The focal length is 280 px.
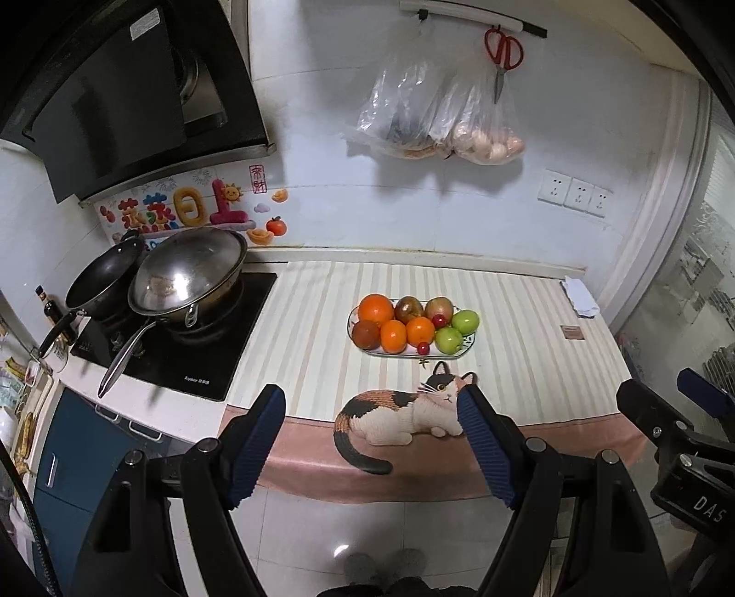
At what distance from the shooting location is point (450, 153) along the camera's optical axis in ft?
1.659

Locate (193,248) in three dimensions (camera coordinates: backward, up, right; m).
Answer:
(-0.530, 0.142, -0.392)

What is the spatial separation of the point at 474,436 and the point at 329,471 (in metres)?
0.402

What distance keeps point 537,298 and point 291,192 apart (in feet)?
2.419

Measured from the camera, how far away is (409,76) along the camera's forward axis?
0.366 m

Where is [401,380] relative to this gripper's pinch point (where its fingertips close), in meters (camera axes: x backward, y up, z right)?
(-0.406, -0.100, 0.063)

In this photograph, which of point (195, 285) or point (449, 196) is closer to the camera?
point (195, 285)

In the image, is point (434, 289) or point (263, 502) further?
point (263, 502)

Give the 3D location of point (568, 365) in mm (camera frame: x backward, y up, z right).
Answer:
(-547, -129, 480)

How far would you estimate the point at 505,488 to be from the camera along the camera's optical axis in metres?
0.068

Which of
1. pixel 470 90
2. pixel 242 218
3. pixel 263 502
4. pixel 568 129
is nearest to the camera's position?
pixel 470 90

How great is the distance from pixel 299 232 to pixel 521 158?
62.5 cm

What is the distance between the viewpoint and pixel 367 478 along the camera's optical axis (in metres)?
0.420

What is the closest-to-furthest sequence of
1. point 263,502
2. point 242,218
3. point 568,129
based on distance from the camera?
point 568,129
point 242,218
point 263,502

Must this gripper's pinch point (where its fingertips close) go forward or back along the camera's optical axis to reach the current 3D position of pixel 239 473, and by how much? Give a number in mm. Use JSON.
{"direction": "back", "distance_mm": 59}

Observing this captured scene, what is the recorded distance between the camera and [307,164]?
2.000 feet

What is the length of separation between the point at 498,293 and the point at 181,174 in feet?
3.181

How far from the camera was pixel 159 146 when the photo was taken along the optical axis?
0.359 metres

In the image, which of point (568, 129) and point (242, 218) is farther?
point (242, 218)

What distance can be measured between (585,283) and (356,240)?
2.644 ft

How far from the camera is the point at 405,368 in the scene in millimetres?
558

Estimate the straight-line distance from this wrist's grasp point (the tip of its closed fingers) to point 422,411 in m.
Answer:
0.402

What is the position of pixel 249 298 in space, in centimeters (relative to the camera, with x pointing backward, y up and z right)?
(-69.6, 3.6, -31.5)

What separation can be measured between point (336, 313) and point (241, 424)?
1.899ft

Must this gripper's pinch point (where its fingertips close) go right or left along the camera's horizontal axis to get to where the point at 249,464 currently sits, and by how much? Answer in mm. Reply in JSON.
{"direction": "left", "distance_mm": 40}

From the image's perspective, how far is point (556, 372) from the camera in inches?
21.10

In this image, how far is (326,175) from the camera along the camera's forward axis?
0.630 m
